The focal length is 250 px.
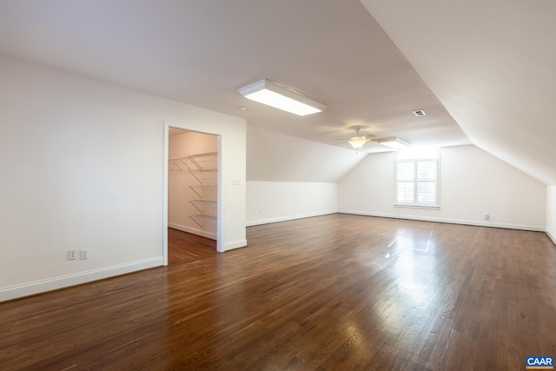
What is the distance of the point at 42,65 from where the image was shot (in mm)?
2795

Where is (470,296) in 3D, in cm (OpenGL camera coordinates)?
(218, -126, -283)

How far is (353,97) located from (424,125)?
8.15 feet

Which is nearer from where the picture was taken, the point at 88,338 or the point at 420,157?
the point at 88,338

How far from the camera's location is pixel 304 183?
9070 mm

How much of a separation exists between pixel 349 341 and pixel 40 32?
12.1 feet

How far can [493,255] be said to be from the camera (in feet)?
14.8

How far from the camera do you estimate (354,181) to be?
397 inches

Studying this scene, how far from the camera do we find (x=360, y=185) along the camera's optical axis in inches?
390

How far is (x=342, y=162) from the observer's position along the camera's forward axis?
9109 mm

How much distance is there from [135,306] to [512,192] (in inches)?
361

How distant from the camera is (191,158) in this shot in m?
6.26

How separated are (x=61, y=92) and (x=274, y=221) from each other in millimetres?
5986

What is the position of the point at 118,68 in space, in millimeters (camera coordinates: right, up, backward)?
(-1796, 1321, -2814)

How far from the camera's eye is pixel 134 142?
3531 mm

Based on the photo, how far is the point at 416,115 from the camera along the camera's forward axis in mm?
4340

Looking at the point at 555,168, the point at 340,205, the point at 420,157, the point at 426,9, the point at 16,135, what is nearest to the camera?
the point at 426,9

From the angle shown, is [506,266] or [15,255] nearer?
[15,255]

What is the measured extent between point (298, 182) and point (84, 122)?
6.55m

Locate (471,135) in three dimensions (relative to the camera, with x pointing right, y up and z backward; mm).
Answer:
(4222, 1082, -5457)

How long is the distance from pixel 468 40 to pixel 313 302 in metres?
2.54

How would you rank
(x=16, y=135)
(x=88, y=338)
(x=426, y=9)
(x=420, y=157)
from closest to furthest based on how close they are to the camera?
(x=426, y=9), (x=88, y=338), (x=16, y=135), (x=420, y=157)

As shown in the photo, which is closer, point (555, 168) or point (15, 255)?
point (15, 255)
